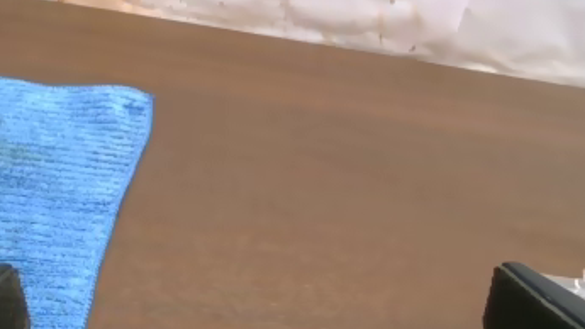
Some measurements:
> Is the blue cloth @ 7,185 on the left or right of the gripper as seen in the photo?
Left.
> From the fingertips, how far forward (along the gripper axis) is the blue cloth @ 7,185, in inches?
About 7.9 in.
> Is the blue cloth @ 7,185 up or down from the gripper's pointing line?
Down.
